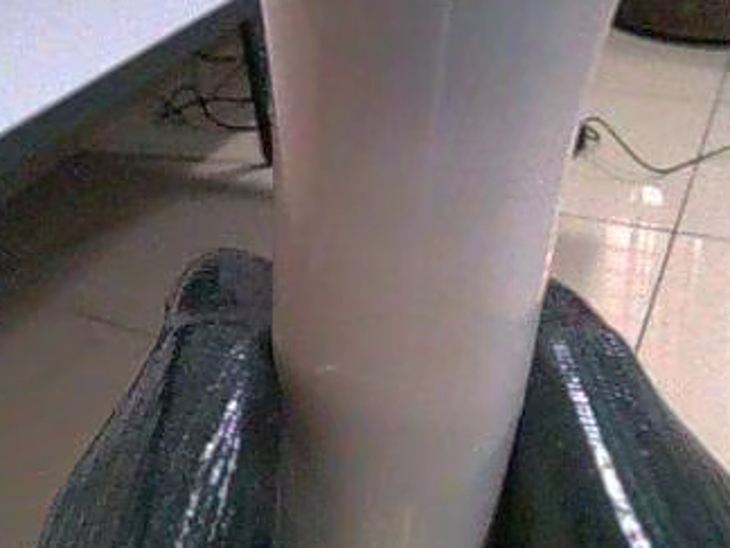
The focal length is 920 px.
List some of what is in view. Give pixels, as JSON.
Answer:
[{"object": "white broom handle", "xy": [449, 127]}]

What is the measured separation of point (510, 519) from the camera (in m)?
0.078

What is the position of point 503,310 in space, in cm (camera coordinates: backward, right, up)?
(-6.5, 1.0, -0.2)

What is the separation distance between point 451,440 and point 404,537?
11mm

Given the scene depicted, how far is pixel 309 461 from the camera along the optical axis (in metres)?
0.074

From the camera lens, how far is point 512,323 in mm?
67

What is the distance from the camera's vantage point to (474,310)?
0.210 feet

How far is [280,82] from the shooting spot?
0.061 m

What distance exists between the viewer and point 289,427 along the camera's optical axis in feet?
0.245

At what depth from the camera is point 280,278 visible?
69 millimetres

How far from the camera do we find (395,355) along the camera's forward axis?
0.065 m

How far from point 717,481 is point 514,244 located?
0.078 feet

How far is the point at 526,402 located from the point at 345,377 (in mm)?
18

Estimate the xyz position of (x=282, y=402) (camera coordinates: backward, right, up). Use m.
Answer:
(-0.074, -0.007, -0.010)
